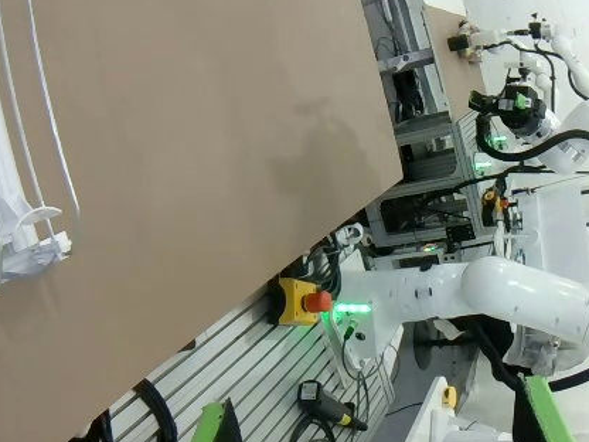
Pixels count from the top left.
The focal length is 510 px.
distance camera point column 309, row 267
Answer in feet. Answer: 3.3 ft.
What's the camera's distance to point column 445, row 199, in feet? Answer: 9.9 ft.
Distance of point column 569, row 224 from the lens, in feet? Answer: 9.3 ft.
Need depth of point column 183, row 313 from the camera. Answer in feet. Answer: 1.8 ft.
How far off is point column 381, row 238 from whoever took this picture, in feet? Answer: 10.3 ft.
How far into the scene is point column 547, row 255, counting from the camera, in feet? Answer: 9.5 ft.
